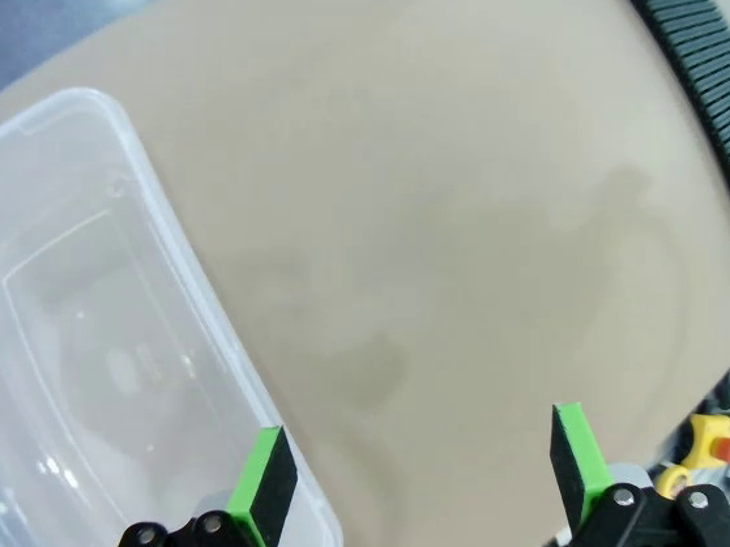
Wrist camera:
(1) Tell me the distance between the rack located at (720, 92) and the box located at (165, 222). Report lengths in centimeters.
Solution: Straight line: 60.9 cm.
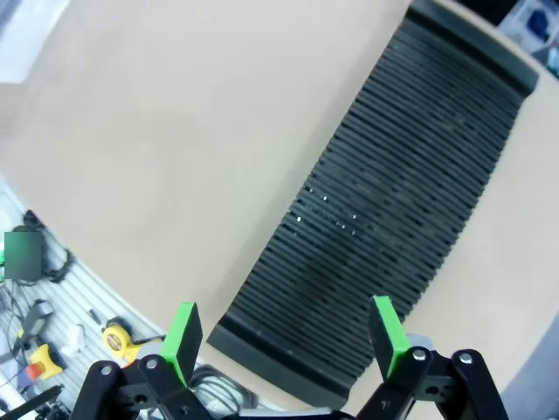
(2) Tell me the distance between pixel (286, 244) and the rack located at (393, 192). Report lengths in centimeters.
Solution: Straight line: 12.8 cm.
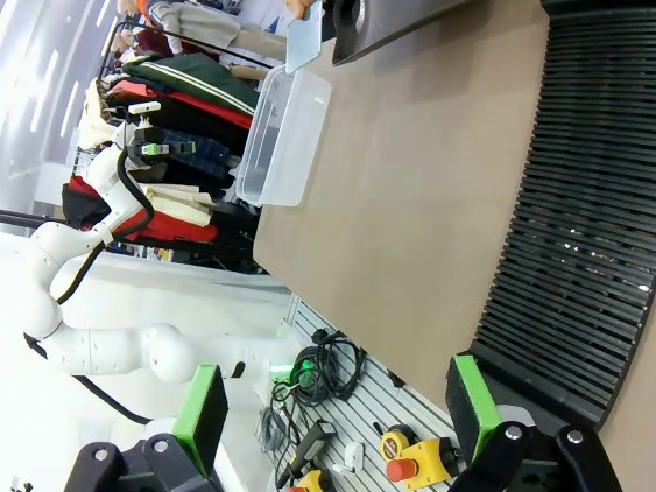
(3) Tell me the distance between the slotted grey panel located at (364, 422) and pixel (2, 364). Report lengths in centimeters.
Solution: Straight line: 184.0 cm.
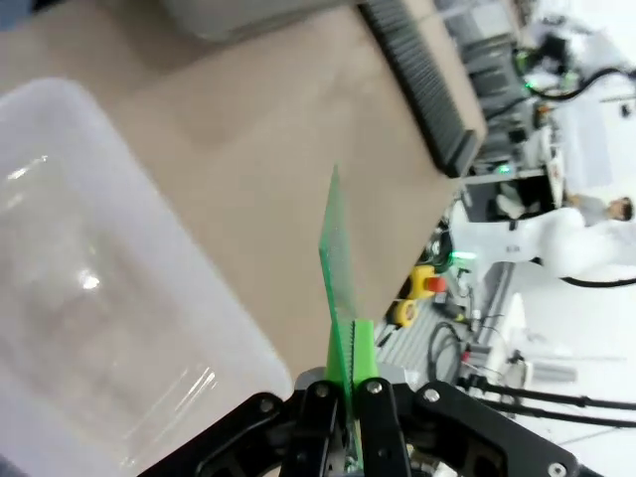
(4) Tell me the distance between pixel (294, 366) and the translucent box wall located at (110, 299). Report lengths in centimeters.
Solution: Straight line: 24.3 cm.
